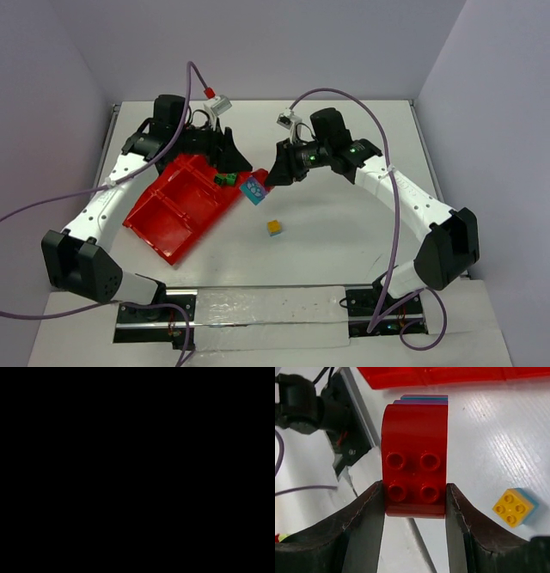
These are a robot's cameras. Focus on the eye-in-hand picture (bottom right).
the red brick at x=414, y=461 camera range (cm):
13.3
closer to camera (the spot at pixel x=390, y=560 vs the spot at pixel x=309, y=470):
spot at pixel x=390, y=560
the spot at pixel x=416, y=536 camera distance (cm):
44.1
